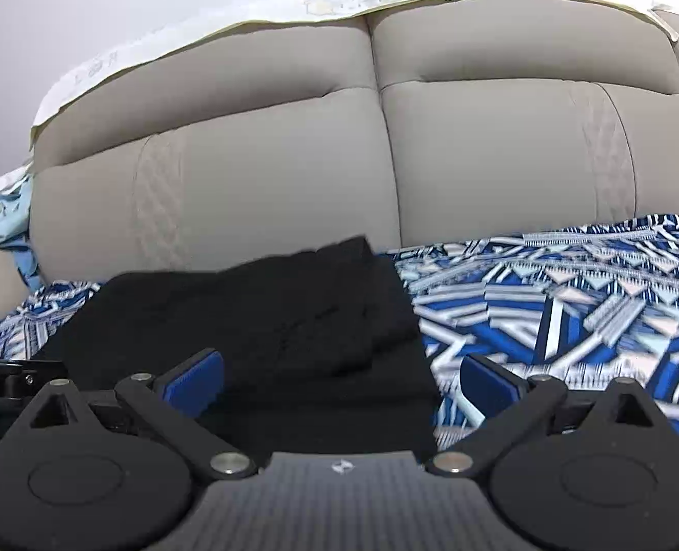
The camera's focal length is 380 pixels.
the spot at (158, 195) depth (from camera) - 49.6 centimeters.
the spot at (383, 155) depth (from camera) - 49.6 centimeters.
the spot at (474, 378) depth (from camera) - 11.8 centimeters.
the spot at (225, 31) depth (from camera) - 48.8 centimeters.
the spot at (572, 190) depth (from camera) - 44.7 centimeters.
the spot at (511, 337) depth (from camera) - 23.1 centimeters.
